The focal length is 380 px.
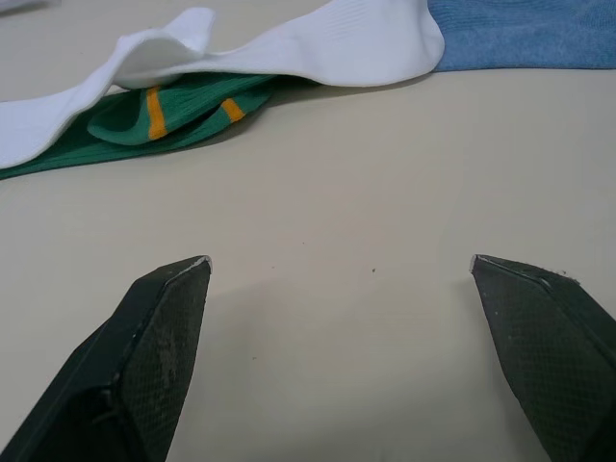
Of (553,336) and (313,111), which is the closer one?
(553,336)

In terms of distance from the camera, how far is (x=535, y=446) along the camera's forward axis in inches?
3.14

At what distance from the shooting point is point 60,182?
18.6 cm

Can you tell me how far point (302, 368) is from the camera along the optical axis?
0.330 ft

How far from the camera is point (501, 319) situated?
8.6 cm

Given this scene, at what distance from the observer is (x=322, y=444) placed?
3.44 inches

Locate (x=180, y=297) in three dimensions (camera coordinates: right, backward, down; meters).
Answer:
(-0.027, -0.079, 0.014)

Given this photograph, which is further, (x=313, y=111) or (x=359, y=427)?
(x=313, y=111)

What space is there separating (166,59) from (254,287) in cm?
12.9

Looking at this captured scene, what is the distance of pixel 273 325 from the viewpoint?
0.11 metres

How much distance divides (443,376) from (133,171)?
163 mm

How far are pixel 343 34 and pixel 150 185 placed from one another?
0.15 metres

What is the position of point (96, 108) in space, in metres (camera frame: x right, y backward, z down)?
(-0.116, -0.205, -0.066)

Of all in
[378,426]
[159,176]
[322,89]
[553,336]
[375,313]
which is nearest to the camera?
[553,336]

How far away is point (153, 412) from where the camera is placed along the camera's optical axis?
6.5 centimetres

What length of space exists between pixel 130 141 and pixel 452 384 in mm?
172

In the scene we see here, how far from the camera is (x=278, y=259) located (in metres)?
0.13

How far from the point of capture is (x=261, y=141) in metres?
0.19

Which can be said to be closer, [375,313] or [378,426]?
[378,426]

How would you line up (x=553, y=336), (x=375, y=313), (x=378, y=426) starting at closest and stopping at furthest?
(x=553, y=336)
(x=378, y=426)
(x=375, y=313)

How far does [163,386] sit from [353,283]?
0.07m

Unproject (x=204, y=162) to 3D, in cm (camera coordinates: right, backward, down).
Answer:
(-5.0, -18.2, -3.3)

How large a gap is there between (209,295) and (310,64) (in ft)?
0.51
